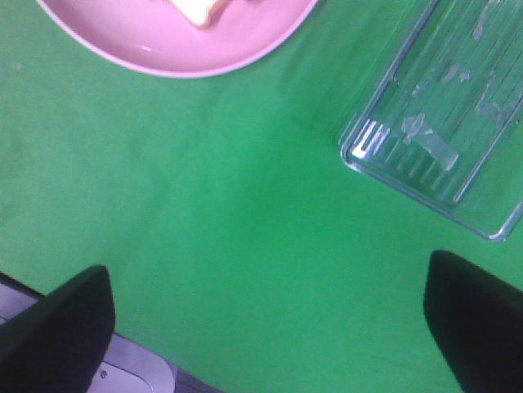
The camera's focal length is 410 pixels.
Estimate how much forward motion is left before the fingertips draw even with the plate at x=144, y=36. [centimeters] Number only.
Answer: 19.4
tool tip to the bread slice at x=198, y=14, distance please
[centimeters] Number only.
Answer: 20.3
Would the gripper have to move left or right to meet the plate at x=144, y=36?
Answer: left
